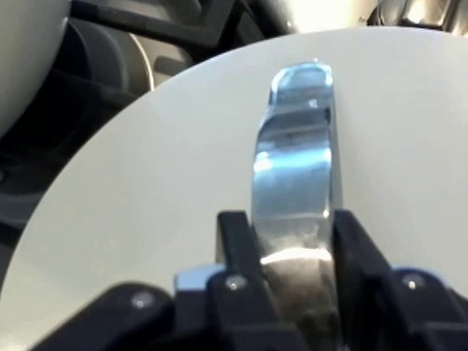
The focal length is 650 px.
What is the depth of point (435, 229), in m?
0.17
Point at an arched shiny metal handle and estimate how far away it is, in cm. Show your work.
Location: (308, 294)
Edges: (254, 228), (331, 225)
Apparent size = √((331 − 254)² + (228 − 225)²) = 77 px
Physical size ≈ 1.8 cm
Depth = focal length × physical size / apparent size = 650 × 1.8 / 77 = 15.2 cm
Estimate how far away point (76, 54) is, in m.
0.32
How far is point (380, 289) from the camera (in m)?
0.13
